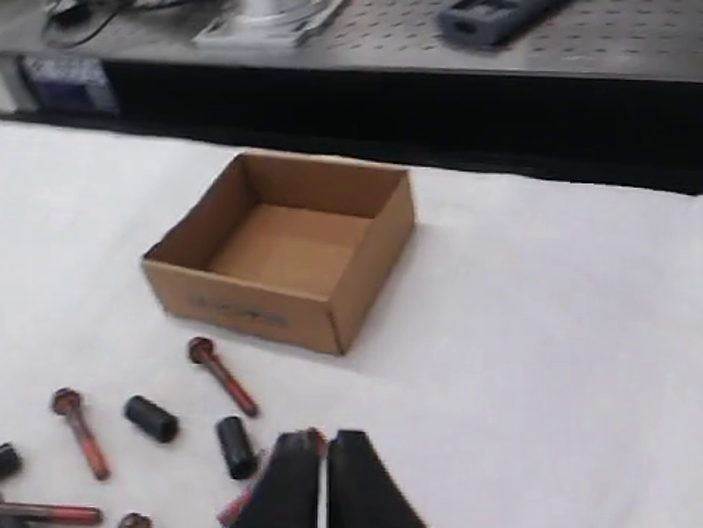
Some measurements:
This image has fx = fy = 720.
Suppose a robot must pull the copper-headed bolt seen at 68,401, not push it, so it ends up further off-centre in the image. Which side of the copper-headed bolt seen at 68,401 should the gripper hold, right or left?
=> left
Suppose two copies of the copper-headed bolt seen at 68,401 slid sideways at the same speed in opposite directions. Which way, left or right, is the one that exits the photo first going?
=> left
